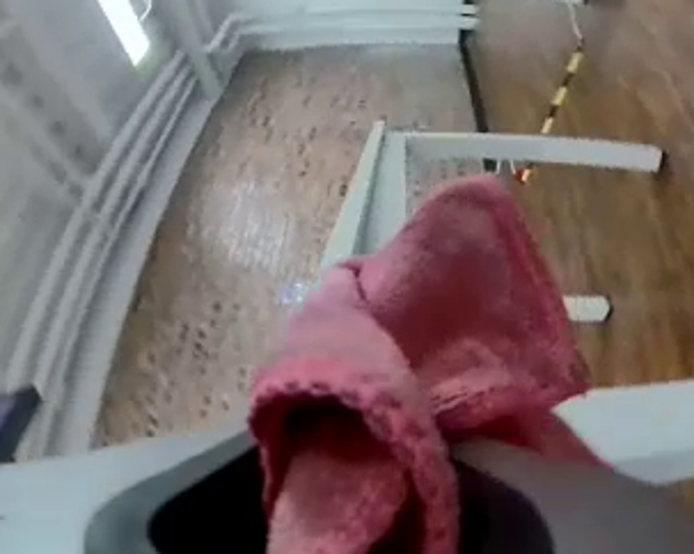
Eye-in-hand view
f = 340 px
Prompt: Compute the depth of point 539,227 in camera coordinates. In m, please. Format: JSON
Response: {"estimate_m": 1.56}

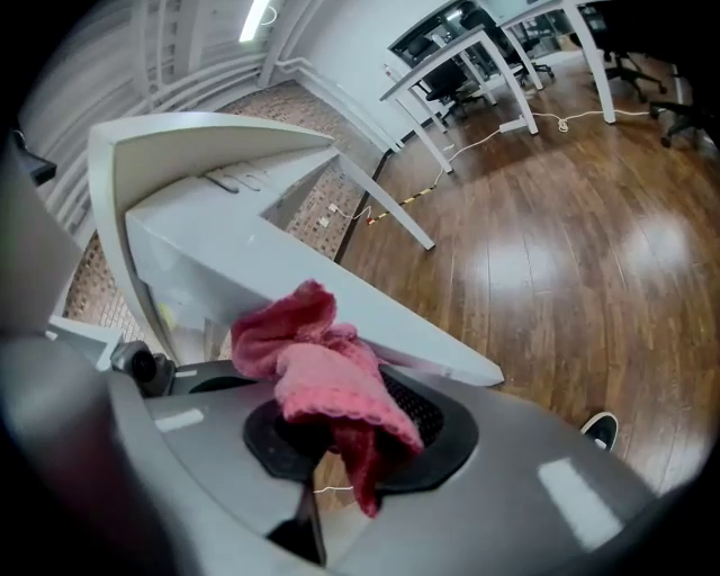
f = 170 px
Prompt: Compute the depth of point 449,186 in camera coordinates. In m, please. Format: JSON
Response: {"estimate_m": 1.07}

